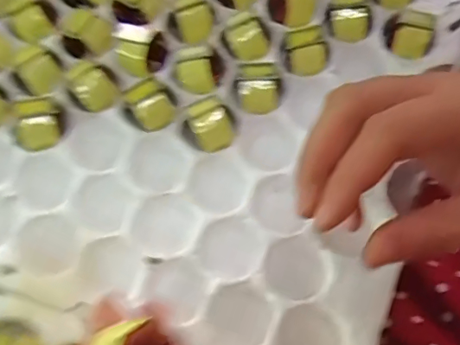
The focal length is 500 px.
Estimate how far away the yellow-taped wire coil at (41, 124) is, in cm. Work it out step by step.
Endpoints: (36, 97), (36, 151)
True span ≈ 3.1 cm
Span in the image = 151 − 97 = 54 px
Depth = focal length × true span / span in the image = 500 × 3.1 / 54 = 28.7 cm
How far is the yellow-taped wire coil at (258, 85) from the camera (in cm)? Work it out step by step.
Endpoints: (258, 62), (258, 114)
True span ≈ 3.0 cm
Span in the image = 114 − 62 = 52 px
Depth = focal length × true span / span in the image = 500 × 3.0 / 52 = 28.8 cm
